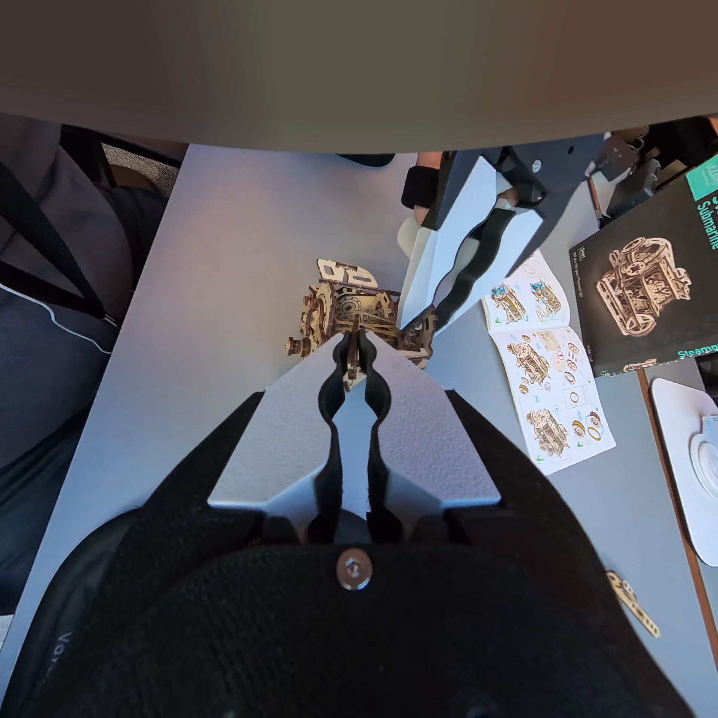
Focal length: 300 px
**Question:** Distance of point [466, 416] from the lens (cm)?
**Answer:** 8.6 cm

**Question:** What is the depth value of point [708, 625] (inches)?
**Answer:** 12.7 in

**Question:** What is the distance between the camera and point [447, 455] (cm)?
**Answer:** 7.4 cm

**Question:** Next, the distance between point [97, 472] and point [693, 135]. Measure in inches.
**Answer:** 103.4 in

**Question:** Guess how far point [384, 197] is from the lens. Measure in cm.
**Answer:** 32.7 cm

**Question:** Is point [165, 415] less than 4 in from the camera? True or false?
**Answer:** false

